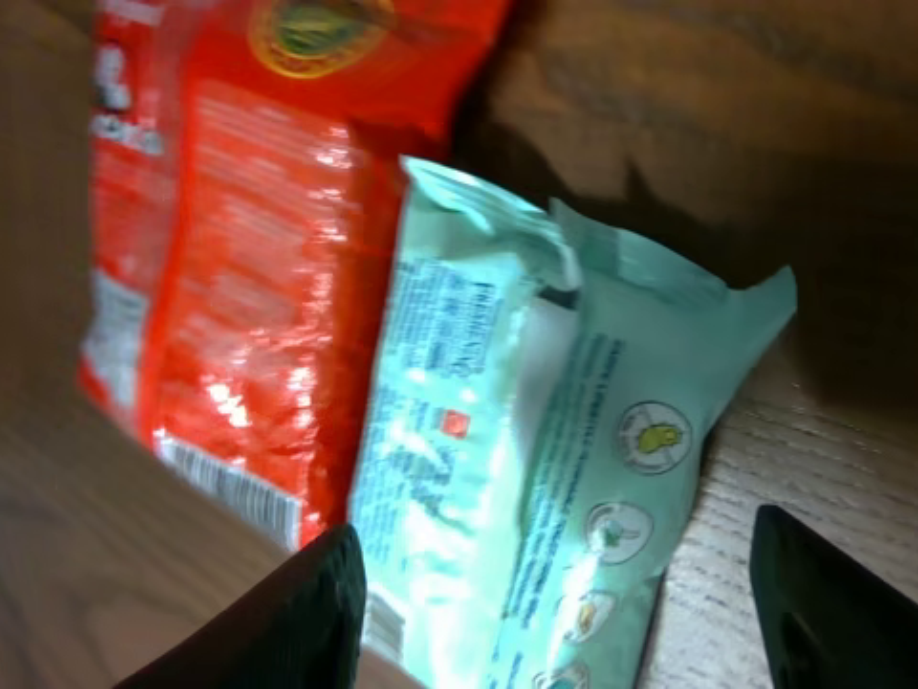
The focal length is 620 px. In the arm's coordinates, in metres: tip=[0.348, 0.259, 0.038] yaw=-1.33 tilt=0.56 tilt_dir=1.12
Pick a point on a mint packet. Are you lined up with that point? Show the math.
Mint packet: pixel (547, 441)
Going straight down, the gripper lands at: (588, 526)
Error right in the image ≈ -0.008 m
Error up in the image ≈ 0.015 m
Image right, in the arm's axes = (cos(yaw), sin(yaw)) = (cos(-1.33), sin(-1.33)) = (0.238, -0.971)
Image up, in the arm's axes = (-sin(yaw), cos(yaw)) = (0.971, 0.238)
Move = error right × image right + error up × image up = -0.008 × (0.238, -0.971) + 0.015 × (0.971, 0.238) = (0.013, 0.011) m
New position = tip + move = (0.348, 0.259) + (0.013, 0.011) = (0.361, 0.270) m
Distance to move = √(0.013² + 0.011²) = 0.017 m
Lined up (within 0.02 m)? 0.017 < 0.02, so yes
